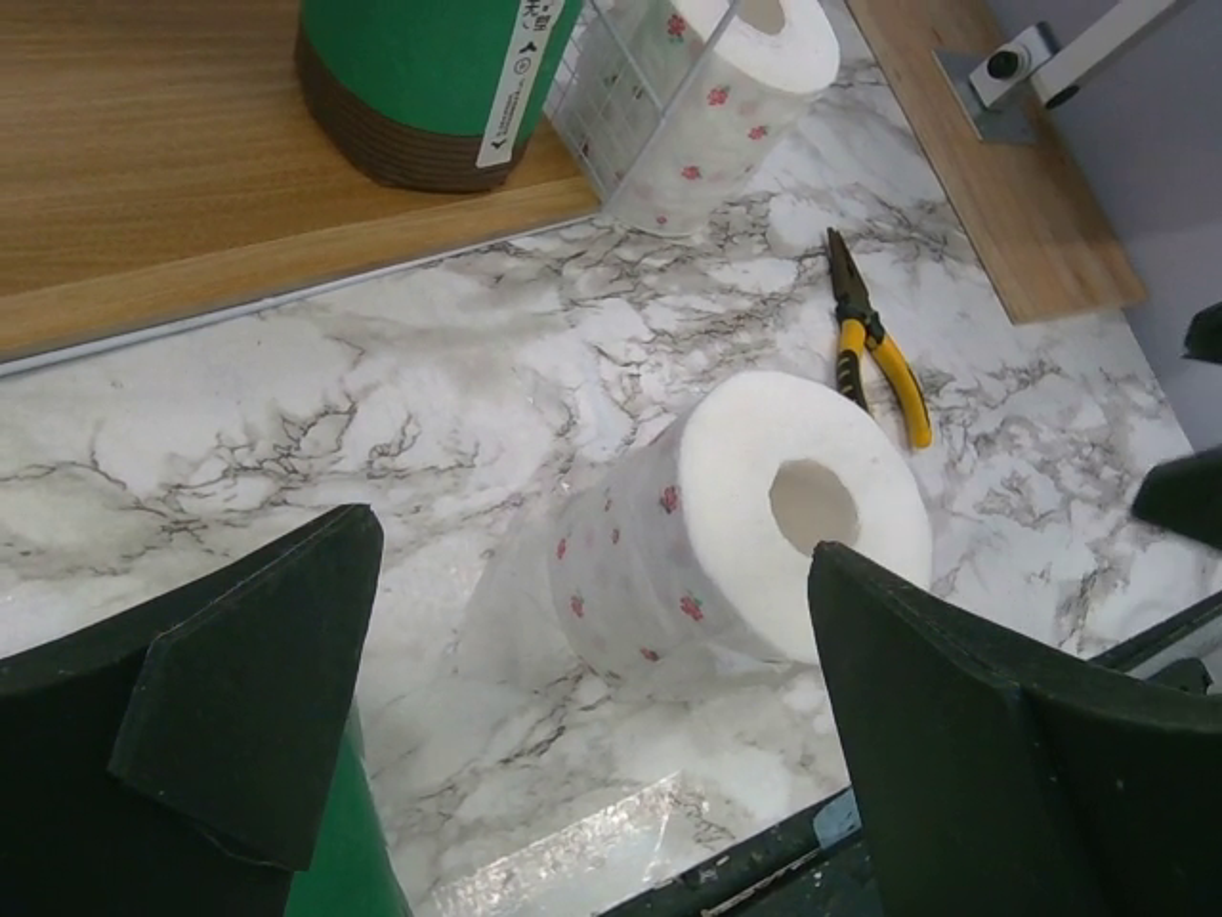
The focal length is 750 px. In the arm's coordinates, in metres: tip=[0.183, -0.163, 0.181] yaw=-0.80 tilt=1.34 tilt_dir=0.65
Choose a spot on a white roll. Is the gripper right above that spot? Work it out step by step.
White roll: at (676, 558)
Going straight down, the gripper lands at: (395, 683)
Error right in the picture ≈ 0.063 m
Error up in the picture ≈ 0.028 m
Picture right, in the arm's axes = (cos(yaw), sin(yaw)) = (cos(-0.80), sin(-0.80)) = (0.697, -0.717)
Picture up, in the arm's axes = (-sin(yaw), cos(yaw)) = (0.717, 0.697)
Move = error right × picture right + error up × picture up = 0.063 × (0.697, -0.717) + 0.028 × (0.717, 0.697) = (0.064, -0.026) m
New position = tip + move = (0.183, -0.163) + (0.064, -0.026) = (0.247, -0.189) m
Length of the move = √(0.064² + (-0.026)²) = 0.069 m
Lined up (within 0.02 m)? 0.069 ≥ 0.02, so no
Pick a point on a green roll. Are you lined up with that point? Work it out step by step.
Green roll: at (409, 81)
Going straight down, the gripper lands at: (395, 683)
Error right in the picture ≈ -0.040 m
Error up in the picture ≈ 0.224 m
Picture right, in the arm's axes = (cos(yaw), sin(yaw)) = (cos(-0.80), sin(-0.80)) = (0.697, -0.717)
Picture up, in the arm's axes = (-sin(yaw), cos(yaw)) = (0.717, 0.697)
Move = error right × picture right + error up × picture up = -0.040 × (0.697, -0.717) + 0.224 × (0.717, 0.697) = (0.133, 0.185) m
New position = tip + move = (0.183, -0.163) + (0.133, 0.185) = (0.316, 0.022) m
Length of the move = √(0.133² + 0.185²) = 0.228 m
Lined up (within 0.02 m)? 0.228 ≥ 0.02, so no
